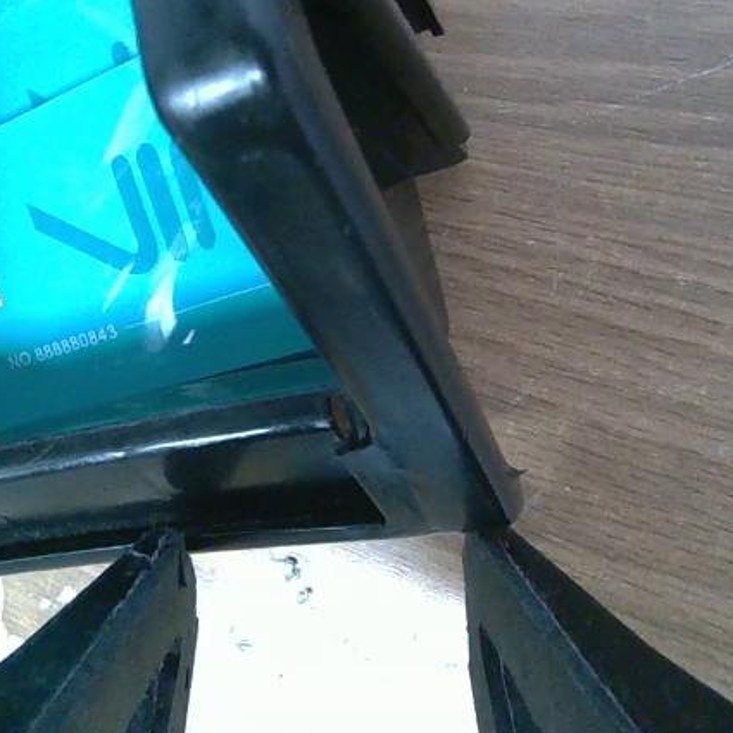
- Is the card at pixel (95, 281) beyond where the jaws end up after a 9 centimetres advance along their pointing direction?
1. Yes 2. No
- 2
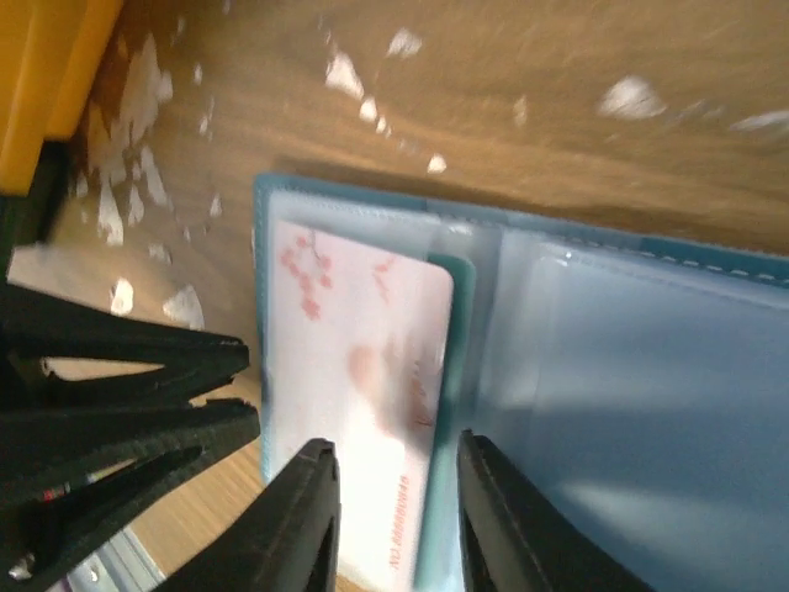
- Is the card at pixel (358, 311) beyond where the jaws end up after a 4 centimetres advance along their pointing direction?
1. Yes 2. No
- 2
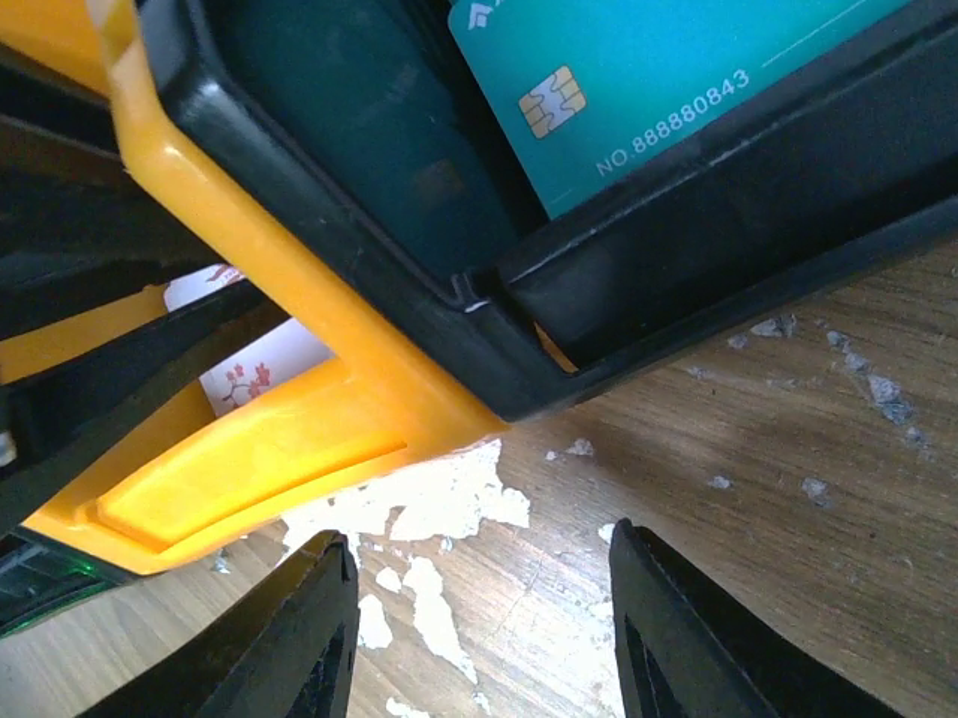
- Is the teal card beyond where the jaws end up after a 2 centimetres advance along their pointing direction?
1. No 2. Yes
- 2
